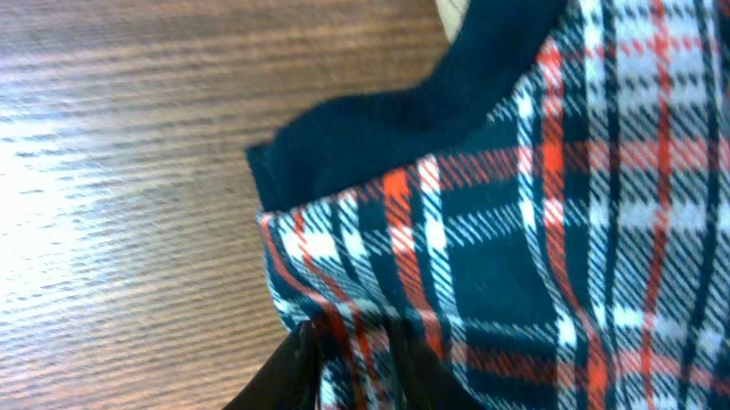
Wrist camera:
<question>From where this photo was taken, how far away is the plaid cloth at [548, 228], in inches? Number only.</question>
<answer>3.0</answer>
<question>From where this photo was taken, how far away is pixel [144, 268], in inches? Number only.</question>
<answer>3.8</answer>
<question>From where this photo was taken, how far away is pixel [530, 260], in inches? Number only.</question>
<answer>3.1</answer>
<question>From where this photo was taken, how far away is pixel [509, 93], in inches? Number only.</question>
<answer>3.0</answer>
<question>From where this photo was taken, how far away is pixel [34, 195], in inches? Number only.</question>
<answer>3.6</answer>
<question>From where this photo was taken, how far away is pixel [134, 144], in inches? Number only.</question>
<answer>3.7</answer>
